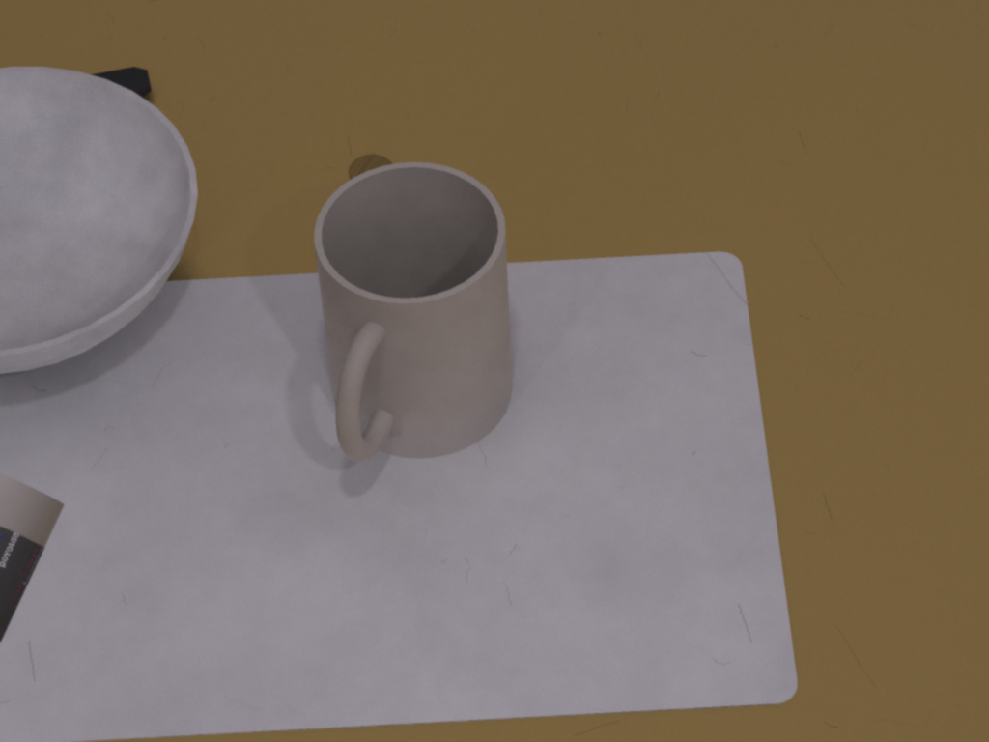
camera depth of the point at x=56, y=340 ... 1183 millimeters.
the mug at x=422, y=346 observed depth ... 1146 millimeters.
the mug at x=422, y=346–the point at x=335, y=353 distance ... 51 millimeters.
the point at x=335, y=353 distance to camera ... 1180 millimeters.
the point at x=122, y=162 z distance from camera ... 1290 millimeters.
